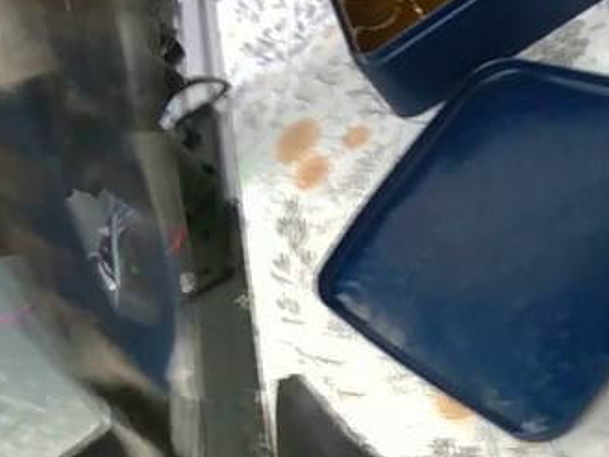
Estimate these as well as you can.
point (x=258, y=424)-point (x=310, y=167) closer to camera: point (x=258, y=424)
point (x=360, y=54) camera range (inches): 20
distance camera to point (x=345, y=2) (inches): 22
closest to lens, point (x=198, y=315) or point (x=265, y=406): point (x=265, y=406)
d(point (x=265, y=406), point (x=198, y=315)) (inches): 4
